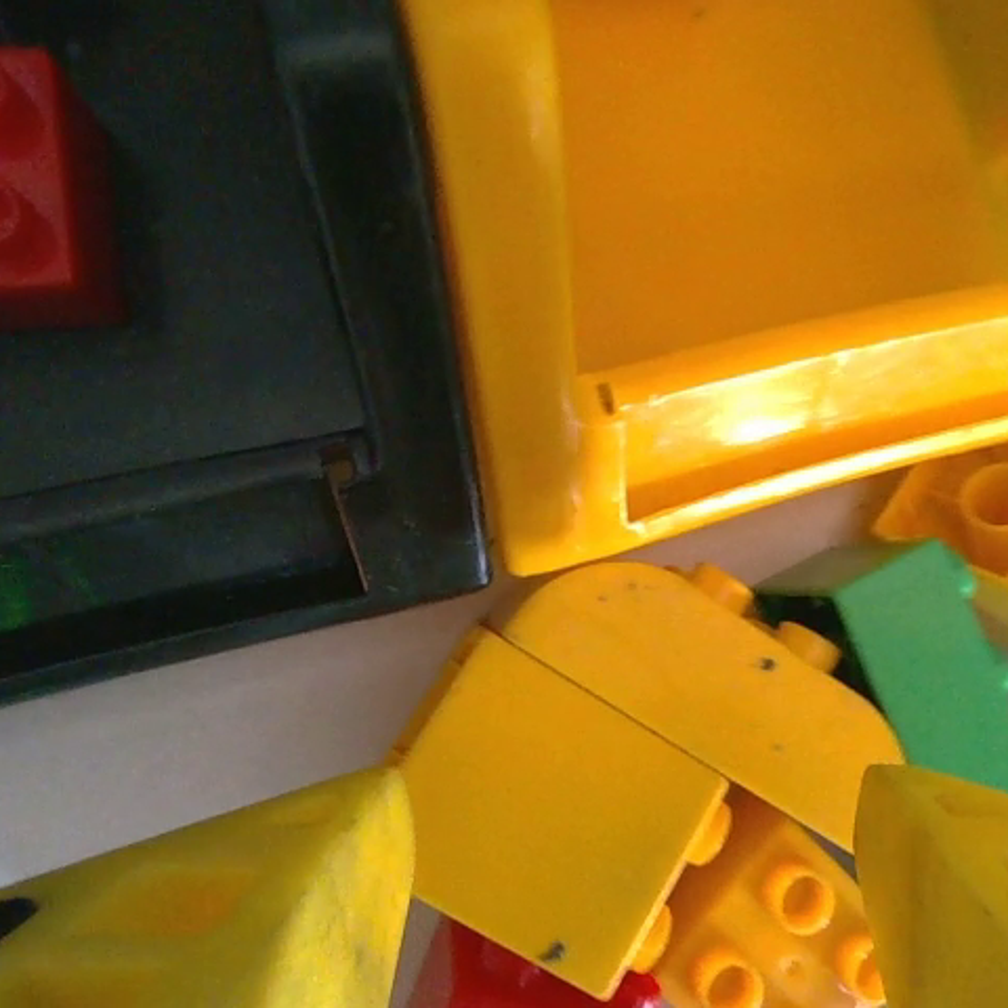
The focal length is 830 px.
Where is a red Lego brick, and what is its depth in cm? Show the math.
Location: (28, 194)
Opposite edges: (35, 51), (35, 326)
Span in pixels = 326 - 51 = 275 px
Real span ≈ 3.6 cm
Depth = focal length × real span / span in pixels = 830 × 3.6 / 275 = 10.9 cm
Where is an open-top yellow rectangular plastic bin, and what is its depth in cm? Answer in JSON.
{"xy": [780, 246], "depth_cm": 14.9}
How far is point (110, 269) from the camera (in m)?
0.119
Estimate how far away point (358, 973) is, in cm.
7.7
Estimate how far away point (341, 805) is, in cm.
8.1
